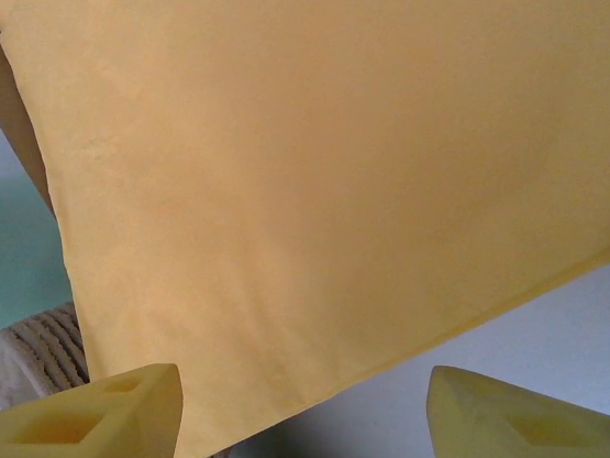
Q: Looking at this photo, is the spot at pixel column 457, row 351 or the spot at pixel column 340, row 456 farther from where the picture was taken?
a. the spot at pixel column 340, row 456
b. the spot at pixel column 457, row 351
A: a.
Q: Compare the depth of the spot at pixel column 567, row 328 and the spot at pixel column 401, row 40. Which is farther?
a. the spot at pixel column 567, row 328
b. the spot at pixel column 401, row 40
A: a.
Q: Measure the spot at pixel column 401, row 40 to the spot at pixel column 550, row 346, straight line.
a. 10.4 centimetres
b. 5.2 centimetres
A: a.
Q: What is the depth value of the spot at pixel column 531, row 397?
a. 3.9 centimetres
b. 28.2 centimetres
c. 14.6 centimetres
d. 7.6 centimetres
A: d.
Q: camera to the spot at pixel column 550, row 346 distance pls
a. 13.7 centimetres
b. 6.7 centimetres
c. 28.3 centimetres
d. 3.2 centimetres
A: a.
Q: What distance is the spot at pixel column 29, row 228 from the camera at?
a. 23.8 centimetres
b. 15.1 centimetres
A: a.
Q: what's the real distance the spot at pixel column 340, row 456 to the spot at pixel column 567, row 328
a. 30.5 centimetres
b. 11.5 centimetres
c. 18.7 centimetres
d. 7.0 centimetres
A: b.
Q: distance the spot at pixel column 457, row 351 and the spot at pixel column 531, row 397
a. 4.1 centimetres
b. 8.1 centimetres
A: b.
